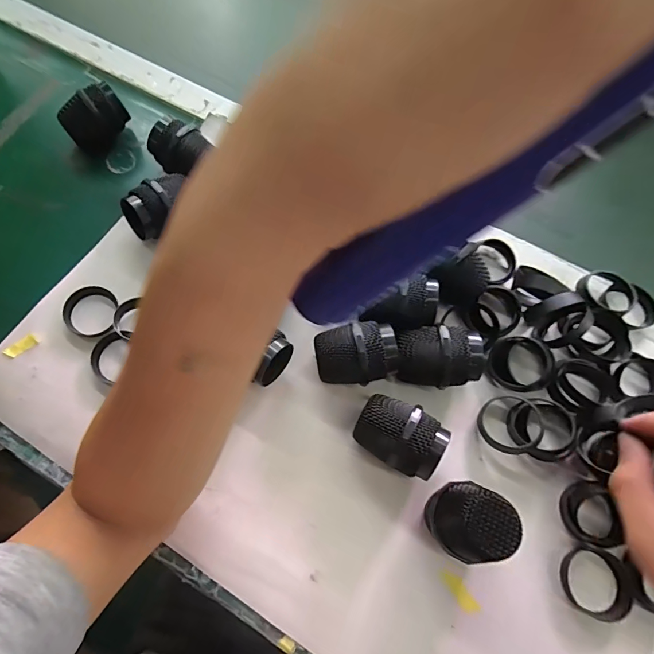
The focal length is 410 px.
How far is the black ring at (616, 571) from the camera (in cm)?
28.3
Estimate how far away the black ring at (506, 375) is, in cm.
32.9
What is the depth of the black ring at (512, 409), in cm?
31.3
